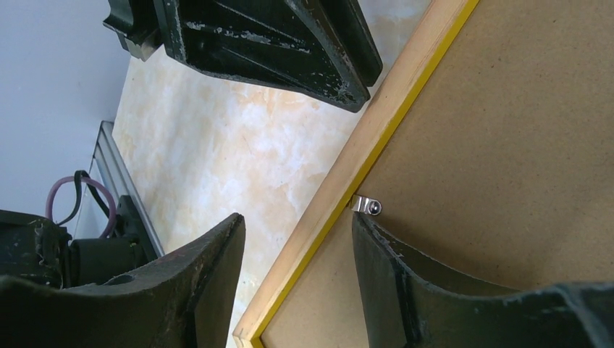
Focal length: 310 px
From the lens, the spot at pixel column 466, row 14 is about one hundred twenty-two millimetres away.
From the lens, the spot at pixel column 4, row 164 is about four hundred ninety-five millimetres away.
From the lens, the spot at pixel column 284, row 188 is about two hundred seven millimetres away.
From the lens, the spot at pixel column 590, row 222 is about ninety-six millimetres away.
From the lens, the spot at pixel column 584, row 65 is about ninety-nine millimetres away.
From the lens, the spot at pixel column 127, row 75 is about four hundred seventy-three millimetres away.
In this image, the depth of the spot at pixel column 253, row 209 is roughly two hundred twenty-eight millimetres.
